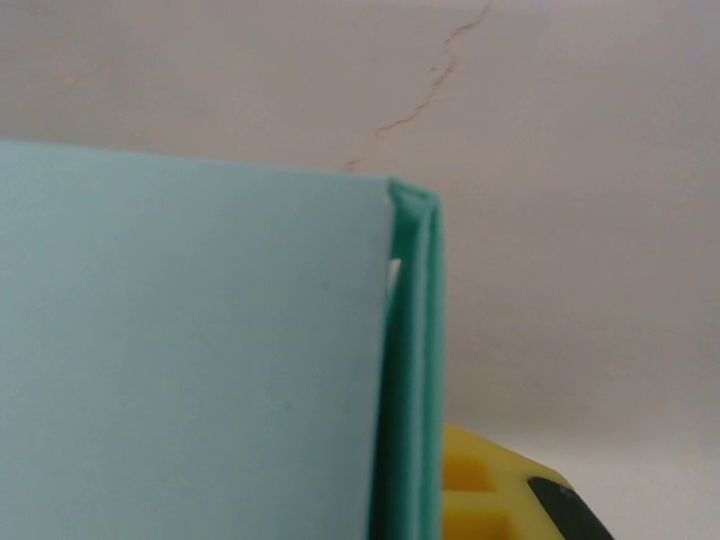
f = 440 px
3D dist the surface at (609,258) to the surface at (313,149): 0.092 meters.
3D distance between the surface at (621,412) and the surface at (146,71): 0.175 meters.
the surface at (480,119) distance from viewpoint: 0.131 meters.
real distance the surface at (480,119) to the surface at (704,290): 0.079 meters.
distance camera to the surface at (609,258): 0.125 meters.
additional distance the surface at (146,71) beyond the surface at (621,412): 0.020 meters.
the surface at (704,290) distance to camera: 0.122 meters.
